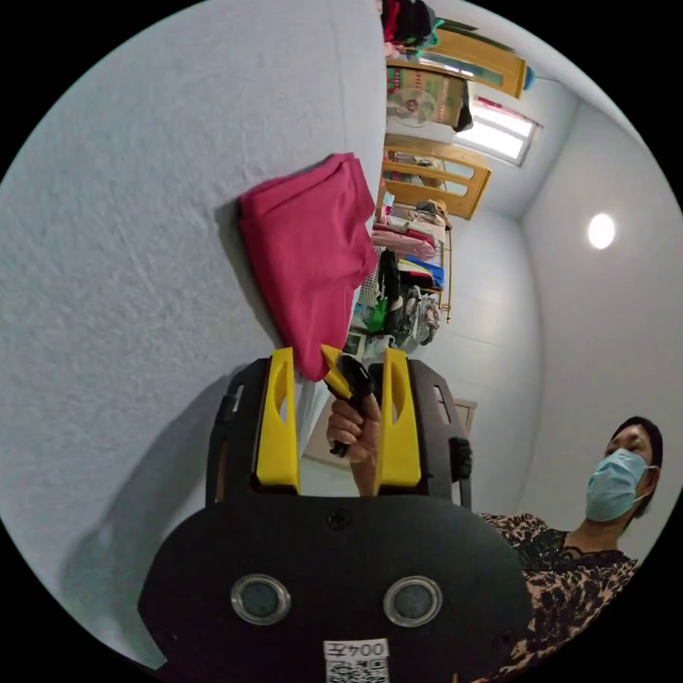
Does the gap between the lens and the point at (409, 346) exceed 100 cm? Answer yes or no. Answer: yes
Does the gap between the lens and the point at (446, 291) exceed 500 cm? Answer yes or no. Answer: no
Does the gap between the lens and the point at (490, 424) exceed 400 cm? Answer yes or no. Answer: no
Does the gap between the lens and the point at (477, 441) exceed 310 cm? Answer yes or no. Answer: no
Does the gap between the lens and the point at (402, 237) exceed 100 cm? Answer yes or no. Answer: yes
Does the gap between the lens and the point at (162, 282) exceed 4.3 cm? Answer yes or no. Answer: yes
